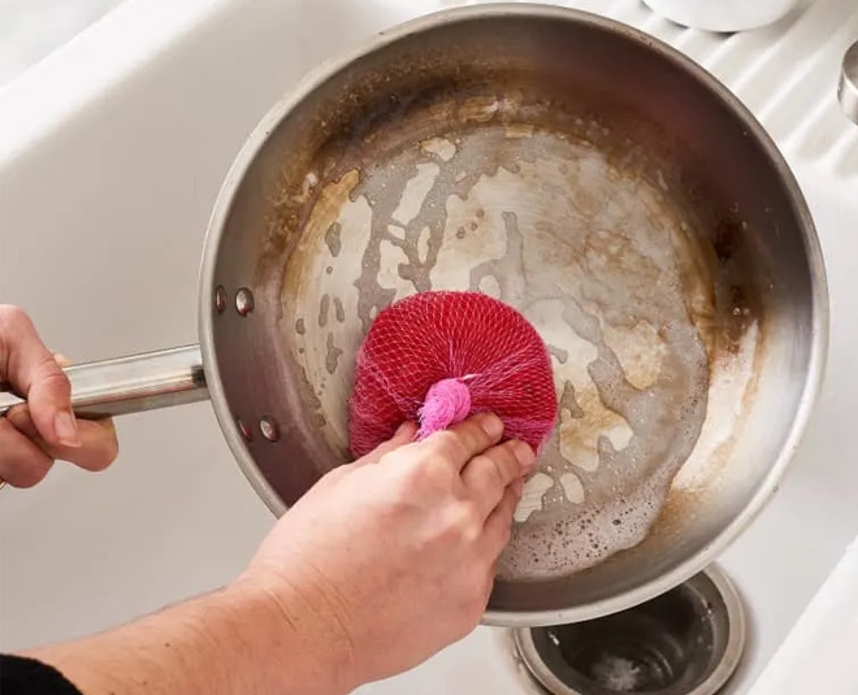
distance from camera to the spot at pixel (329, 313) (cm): 83.6
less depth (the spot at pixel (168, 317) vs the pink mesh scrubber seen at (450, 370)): pink mesh scrubber seen at (450, 370)
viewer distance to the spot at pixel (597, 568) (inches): 31.3
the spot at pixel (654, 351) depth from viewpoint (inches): 32.8
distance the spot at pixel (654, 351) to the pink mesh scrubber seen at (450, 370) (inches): 4.2
